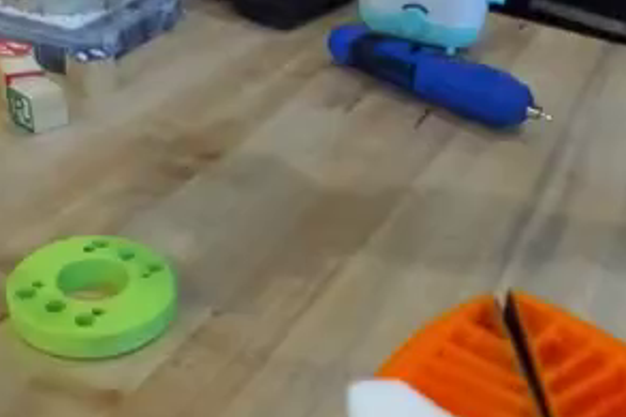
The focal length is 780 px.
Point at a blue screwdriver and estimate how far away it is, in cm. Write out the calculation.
Position in the image: (458, 84)
Endpoints: (330, 39), (548, 116)
Size in pixels = sqrt((548 - 330)^2 + (116 - 39)^2) = 231 px
True size: about 21.3 cm
Distance = focal length * true size / size in pixels = 780 * 21.3 / 231 = 71.9 cm
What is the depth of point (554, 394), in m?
0.141
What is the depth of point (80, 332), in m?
0.387
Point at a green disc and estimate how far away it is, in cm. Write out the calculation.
Position in the image: (92, 285)
Endpoints: (7, 297), (176, 297)
Size in pixels = 176 - 7 = 169 px
True size: about 8.6 cm
Distance = focal length * true size / size in pixels = 780 * 8.6 / 169 = 39.7 cm
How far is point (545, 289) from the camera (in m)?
0.491
